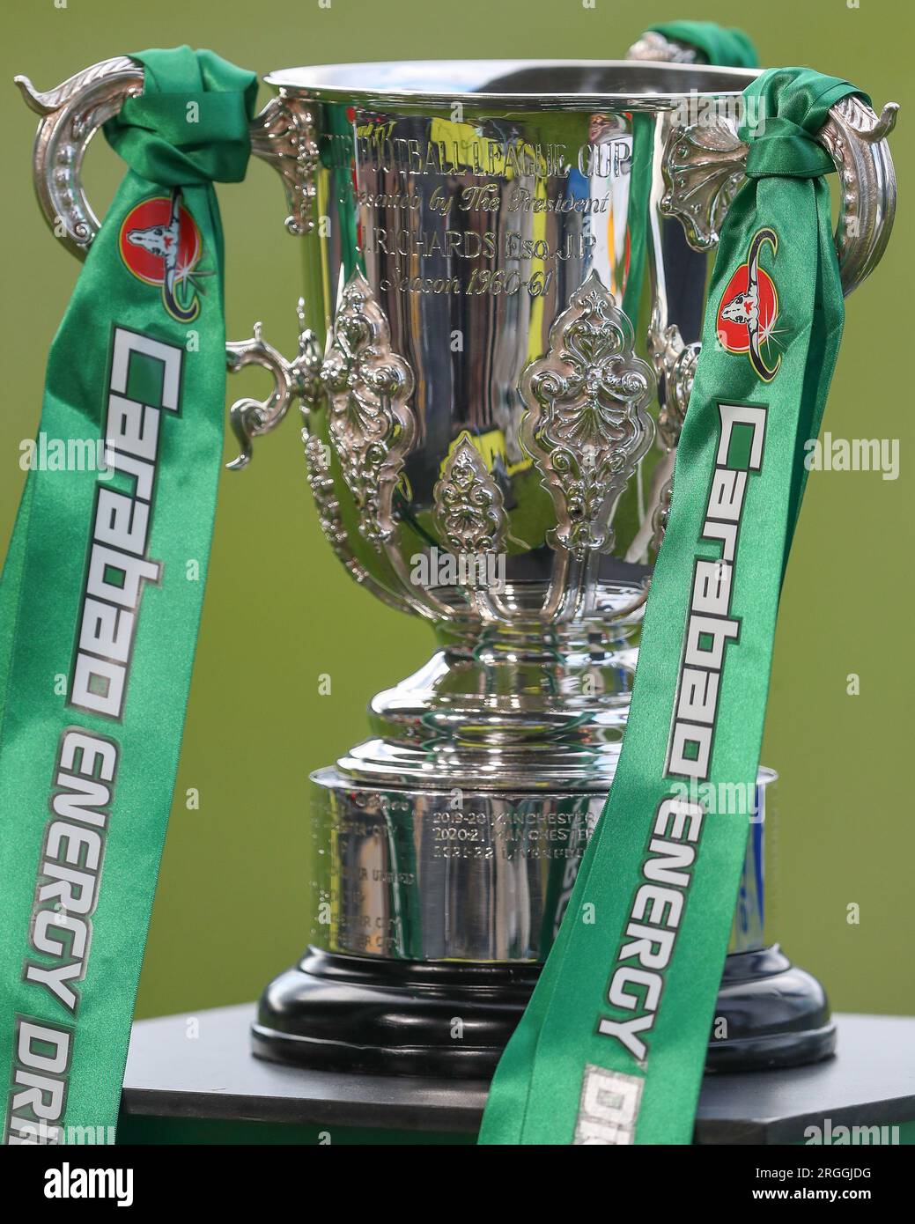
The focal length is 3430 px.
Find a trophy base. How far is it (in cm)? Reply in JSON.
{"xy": [491, 1009], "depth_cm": 128.5}
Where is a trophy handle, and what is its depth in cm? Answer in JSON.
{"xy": [82, 224], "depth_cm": 130.5}
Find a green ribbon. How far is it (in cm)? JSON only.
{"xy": [693, 678], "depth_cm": 123.3}
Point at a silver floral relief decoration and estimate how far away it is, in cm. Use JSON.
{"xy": [586, 416], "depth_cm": 127.3}
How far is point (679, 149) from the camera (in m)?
1.27
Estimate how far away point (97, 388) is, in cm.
129.7
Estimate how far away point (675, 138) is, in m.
1.27
